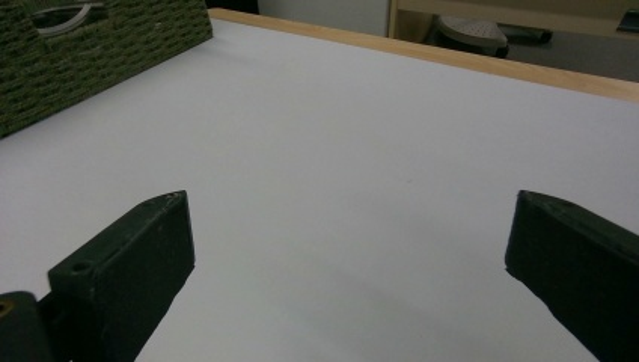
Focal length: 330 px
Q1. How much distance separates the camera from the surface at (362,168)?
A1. approximately 292 mm

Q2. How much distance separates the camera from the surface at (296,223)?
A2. approximately 252 mm

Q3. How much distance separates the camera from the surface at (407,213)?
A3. approximately 252 mm

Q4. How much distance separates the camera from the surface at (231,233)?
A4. approximately 250 mm

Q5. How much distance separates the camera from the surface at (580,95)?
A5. approximately 351 mm

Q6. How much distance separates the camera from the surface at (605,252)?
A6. approximately 67 mm

